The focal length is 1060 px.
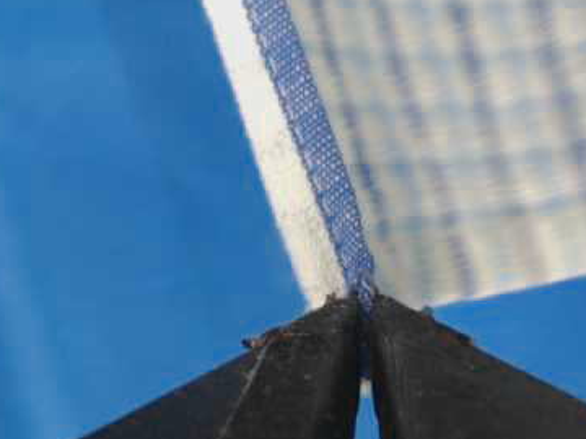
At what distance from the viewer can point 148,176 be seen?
0.968 ft

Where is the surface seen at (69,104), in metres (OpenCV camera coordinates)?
(-0.062, -0.032, 0.301)

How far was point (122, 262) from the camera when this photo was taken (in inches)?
11.48

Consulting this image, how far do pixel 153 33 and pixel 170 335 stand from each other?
8.5 cm

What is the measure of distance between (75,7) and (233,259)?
85 millimetres

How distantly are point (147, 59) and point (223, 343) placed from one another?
8.3cm

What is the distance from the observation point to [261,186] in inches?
11.46

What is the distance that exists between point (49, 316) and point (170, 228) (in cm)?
4.0

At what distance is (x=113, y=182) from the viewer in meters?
0.296

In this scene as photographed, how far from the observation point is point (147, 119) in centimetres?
29.8

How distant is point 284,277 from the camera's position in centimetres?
28.6

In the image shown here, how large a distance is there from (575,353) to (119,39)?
0.152 metres

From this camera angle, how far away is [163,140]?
0.296 m

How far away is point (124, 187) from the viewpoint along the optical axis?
295mm

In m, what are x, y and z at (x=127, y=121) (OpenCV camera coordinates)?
(-0.045, -0.027, 0.298)

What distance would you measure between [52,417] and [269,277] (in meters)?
0.069

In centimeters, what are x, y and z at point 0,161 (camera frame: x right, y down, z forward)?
(-8.1, -1.6, 30.0)

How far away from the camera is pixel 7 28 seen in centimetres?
30.7
